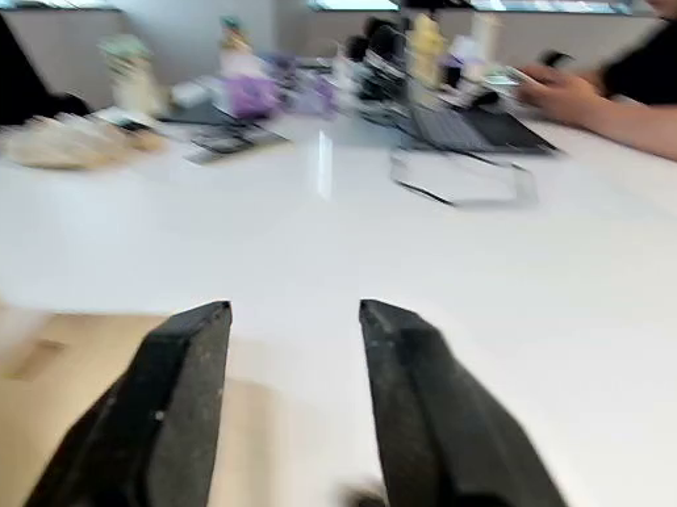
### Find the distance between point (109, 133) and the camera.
about 62.5 cm

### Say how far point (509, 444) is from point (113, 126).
about 73.3 cm

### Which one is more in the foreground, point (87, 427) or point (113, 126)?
point (87, 427)

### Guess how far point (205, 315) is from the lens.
about 8.1 cm

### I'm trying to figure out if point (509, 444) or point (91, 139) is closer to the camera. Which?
point (509, 444)

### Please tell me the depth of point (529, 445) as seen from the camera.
about 6.0 cm

